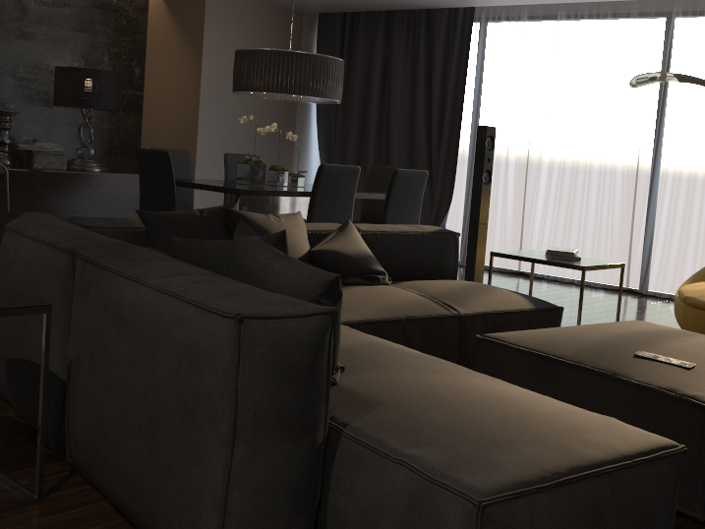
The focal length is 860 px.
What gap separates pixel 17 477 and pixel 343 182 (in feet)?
10.7

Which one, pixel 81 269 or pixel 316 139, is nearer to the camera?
pixel 81 269

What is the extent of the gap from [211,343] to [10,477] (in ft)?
3.52

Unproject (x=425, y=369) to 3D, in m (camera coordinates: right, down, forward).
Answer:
(0.22, 0.31, 2.56)

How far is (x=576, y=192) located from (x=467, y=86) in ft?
5.31

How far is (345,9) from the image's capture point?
8.73 metres

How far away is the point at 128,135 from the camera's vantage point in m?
9.00

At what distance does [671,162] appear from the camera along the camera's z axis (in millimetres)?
7284

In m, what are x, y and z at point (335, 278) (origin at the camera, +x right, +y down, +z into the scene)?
(-0.04, 0.04, 2.25)

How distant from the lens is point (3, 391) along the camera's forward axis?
331 centimetres

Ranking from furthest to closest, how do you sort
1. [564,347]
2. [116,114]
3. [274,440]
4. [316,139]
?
[316,139] → [116,114] → [564,347] → [274,440]

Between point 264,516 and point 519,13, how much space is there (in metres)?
7.02

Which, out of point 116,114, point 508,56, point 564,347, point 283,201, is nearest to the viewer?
point 564,347

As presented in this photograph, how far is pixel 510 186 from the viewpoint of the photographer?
8.27 meters

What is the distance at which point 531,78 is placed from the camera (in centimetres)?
806

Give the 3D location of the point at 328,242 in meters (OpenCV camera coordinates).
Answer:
(-0.11, -0.10, 4.04)

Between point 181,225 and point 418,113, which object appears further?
point 418,113

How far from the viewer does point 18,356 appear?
9.91 feet

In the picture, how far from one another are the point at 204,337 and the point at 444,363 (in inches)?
38.7

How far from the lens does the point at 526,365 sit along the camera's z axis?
3123 mm

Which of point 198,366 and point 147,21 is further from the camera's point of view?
point 147,21

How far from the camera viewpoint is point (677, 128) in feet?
23.8

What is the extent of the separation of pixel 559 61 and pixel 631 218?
1631 mm
